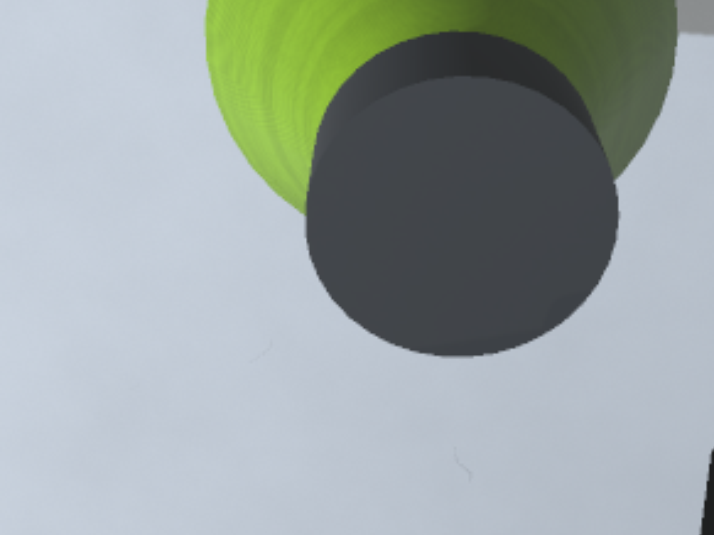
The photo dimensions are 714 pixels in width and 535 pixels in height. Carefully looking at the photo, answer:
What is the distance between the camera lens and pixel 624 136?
0.151 m

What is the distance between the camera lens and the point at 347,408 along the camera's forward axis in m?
0.335

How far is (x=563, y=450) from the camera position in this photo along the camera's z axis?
13.38 inches

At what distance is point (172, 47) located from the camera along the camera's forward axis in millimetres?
287

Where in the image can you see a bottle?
[442, 126]

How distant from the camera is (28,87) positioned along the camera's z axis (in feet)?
0.959

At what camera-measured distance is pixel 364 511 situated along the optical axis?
351 millimetres
